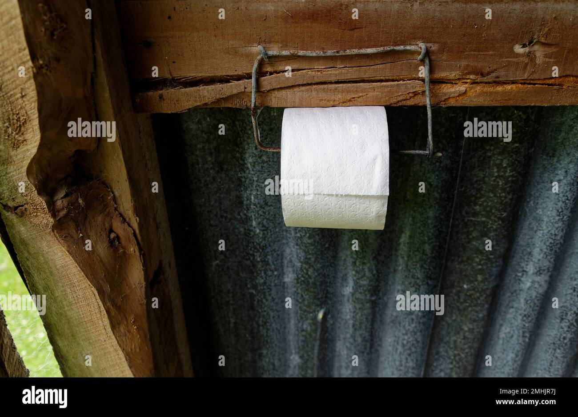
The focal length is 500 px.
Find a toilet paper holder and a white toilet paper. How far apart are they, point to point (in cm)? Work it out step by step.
Toilet paper holder: at (343, 52), depth: about 47.4 cm
White toilet paper: at (335, 167), depth: about 47.0 cm
Offset across the image: about 10.9 cm
Depth offset = 47.4 - 47.0 = 0.4 cm
Distance = sqrt(offset across the image^2 + depth offset^2) = sqrt(10.9^2 + 0.4^2) = 10.9 cm
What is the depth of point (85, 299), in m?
0.51
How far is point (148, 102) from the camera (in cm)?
50.9
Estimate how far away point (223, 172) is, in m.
0.59
